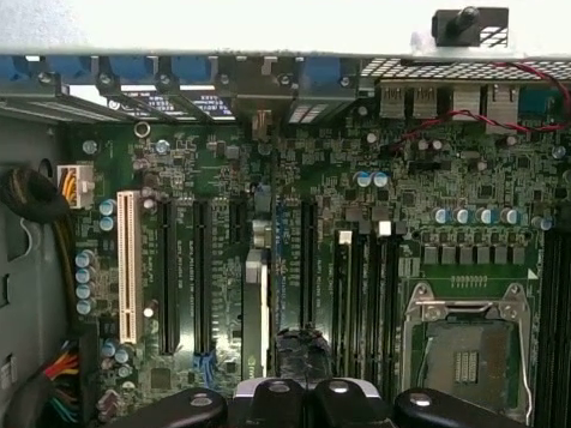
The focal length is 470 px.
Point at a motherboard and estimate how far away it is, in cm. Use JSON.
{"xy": [226, 237], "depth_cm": 27.4}
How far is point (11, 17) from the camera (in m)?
0.117
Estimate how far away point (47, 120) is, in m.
0.239
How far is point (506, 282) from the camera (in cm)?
27.8
